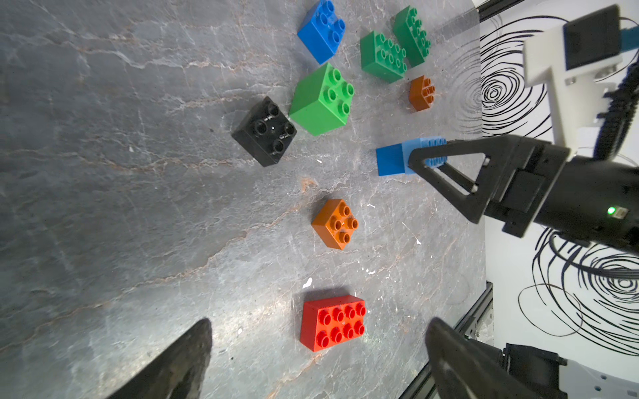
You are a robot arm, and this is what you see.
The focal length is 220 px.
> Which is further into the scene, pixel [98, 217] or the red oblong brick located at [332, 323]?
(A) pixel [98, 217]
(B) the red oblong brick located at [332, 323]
(B)
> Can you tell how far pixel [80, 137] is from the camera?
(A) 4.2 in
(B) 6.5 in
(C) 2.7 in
(A)
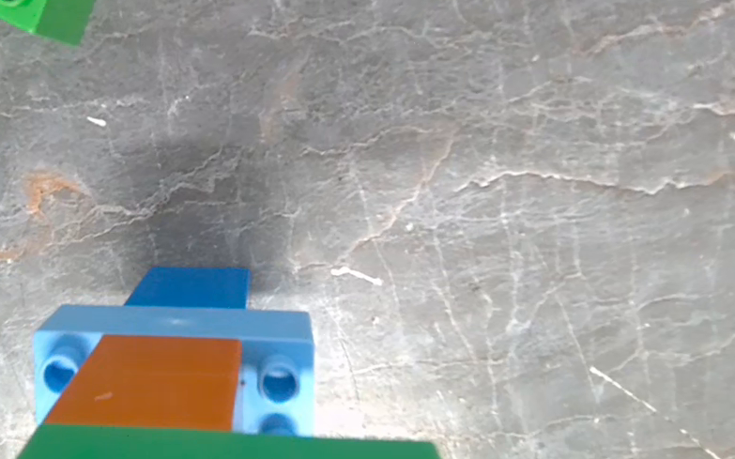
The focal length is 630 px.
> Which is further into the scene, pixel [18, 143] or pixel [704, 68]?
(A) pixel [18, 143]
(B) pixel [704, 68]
(B)
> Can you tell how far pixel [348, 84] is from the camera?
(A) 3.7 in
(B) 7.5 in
(B)
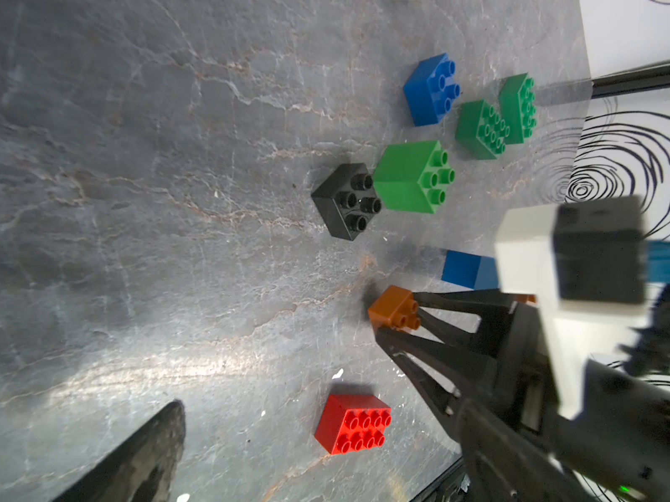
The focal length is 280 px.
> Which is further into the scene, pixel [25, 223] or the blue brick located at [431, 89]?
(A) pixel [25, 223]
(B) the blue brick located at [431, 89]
(B)
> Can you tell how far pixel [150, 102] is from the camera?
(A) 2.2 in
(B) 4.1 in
(B)
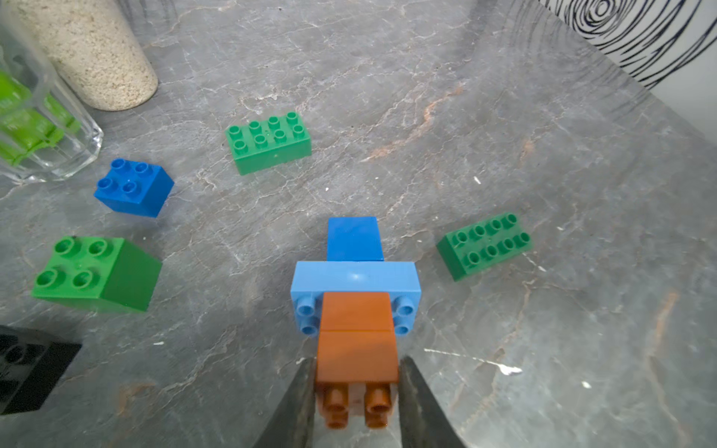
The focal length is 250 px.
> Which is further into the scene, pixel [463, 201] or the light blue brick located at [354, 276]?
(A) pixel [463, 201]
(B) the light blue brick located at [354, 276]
(A)
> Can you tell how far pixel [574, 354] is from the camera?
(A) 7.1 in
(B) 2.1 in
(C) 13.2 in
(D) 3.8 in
(A)
